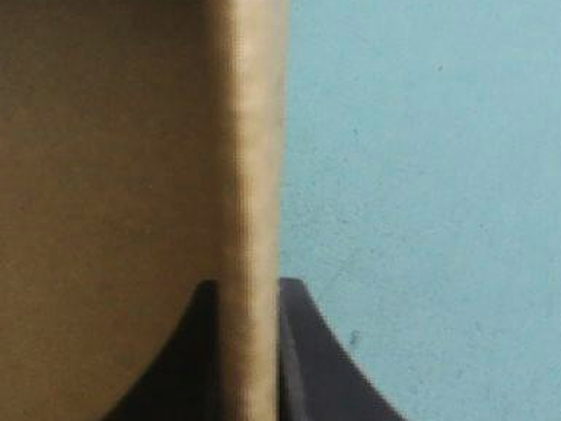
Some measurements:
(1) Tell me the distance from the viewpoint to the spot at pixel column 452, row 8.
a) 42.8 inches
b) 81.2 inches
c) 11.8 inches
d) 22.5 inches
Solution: d
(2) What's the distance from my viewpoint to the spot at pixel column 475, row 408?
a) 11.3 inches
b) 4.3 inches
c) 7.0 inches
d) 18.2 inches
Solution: d
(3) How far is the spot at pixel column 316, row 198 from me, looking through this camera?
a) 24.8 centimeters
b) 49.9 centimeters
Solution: b
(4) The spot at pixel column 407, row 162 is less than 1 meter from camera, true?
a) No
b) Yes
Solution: b
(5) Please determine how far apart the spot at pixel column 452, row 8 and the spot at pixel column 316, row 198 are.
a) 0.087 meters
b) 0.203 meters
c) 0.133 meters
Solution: b
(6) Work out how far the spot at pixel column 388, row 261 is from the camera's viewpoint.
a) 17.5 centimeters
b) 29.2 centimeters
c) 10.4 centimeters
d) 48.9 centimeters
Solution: d
